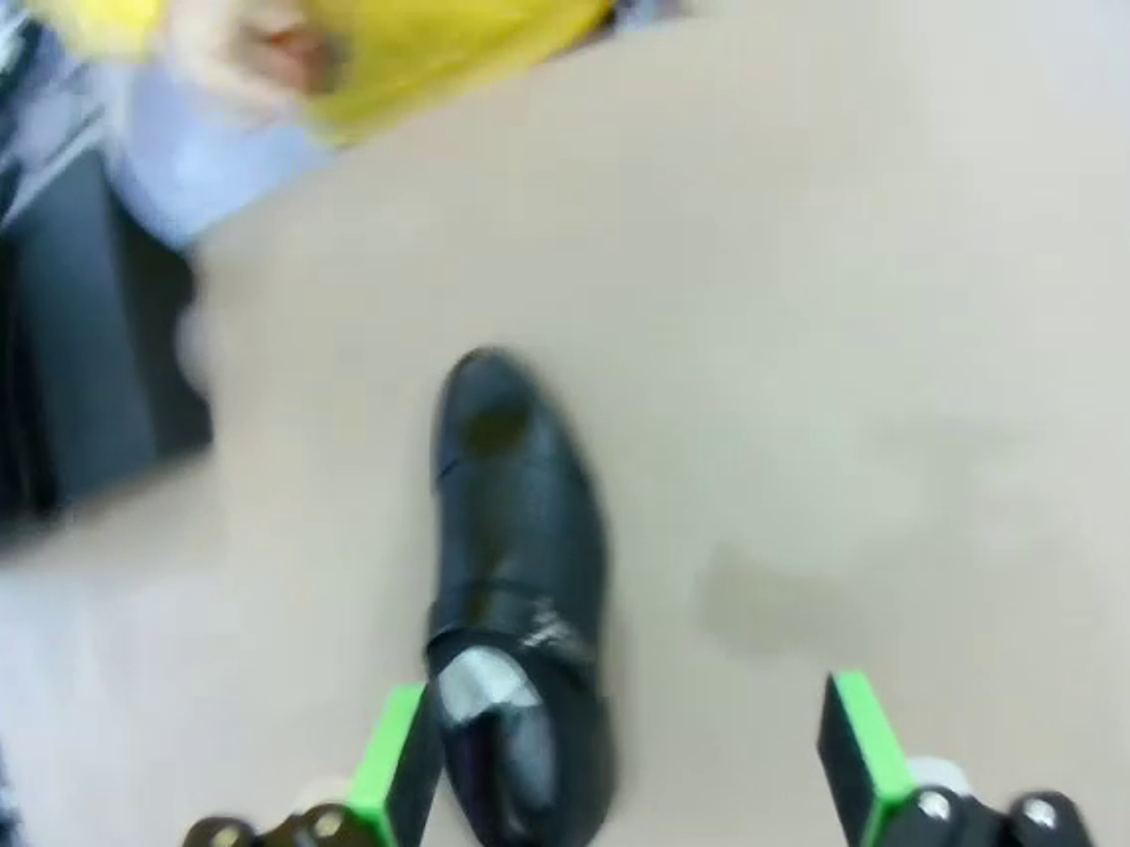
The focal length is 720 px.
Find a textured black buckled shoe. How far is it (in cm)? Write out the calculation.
Pixel: (515, 614)
Edge pixels: (432, 612), (602, 607)
Apparent span = sqrt((602 - 432)**2 + (612 - 607)**2) = 170 px
Physical span ~ 8.4 cm
Depth = focal length * physical span / apparent span = 720 * 8.4 / 170 = 35.6 cm
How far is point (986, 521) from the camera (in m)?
0.34
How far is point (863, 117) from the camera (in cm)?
36.9
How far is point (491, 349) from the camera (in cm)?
41.3
